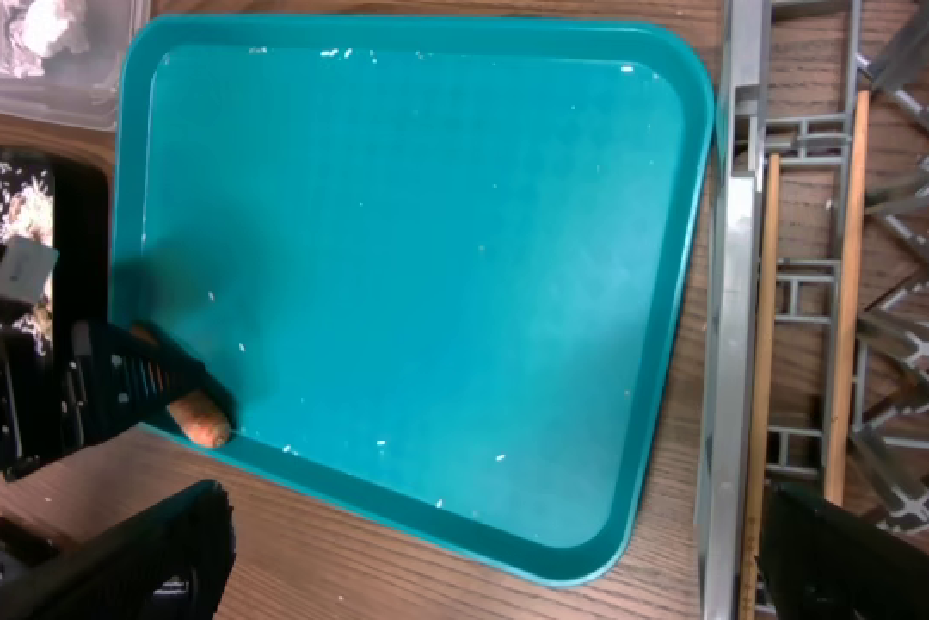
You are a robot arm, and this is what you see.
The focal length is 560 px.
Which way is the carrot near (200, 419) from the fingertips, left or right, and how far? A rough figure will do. 21 cm to the left
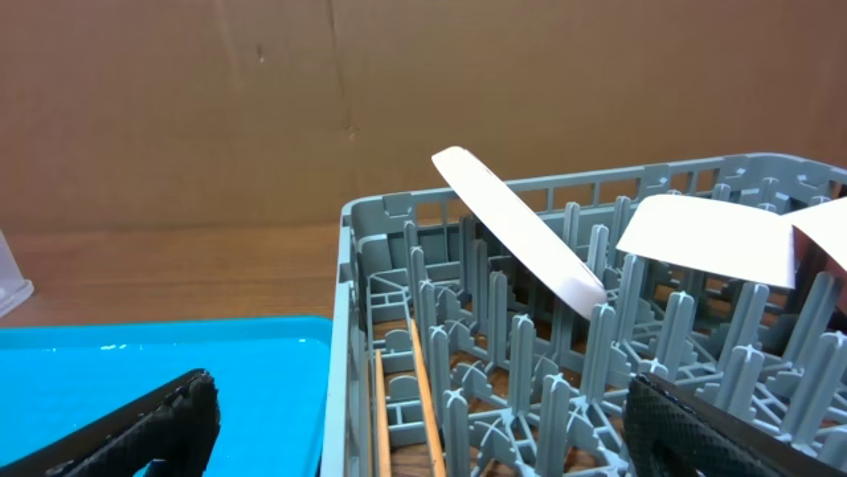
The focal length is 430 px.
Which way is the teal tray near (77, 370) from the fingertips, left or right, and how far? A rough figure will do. 31 cm to the left
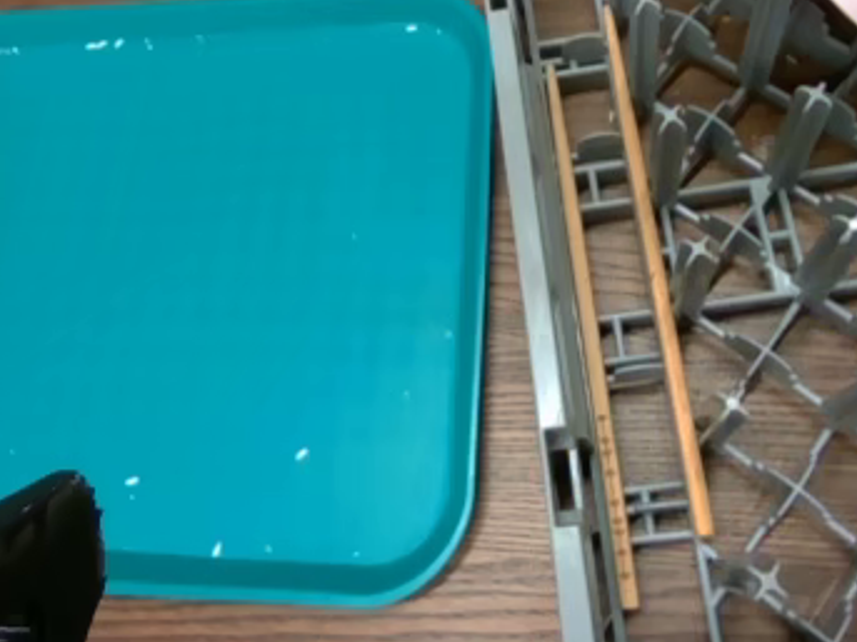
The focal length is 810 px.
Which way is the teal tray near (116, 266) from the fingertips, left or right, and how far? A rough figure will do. 19 cm to the left
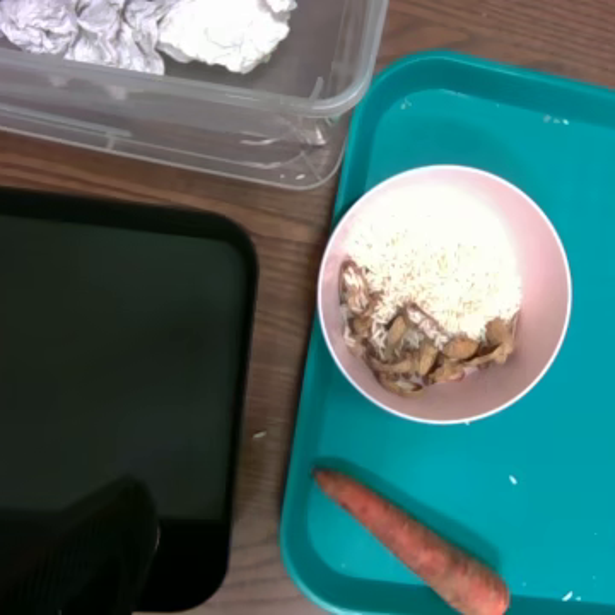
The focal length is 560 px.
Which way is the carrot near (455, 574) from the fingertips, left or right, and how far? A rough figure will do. 3 cm to the right
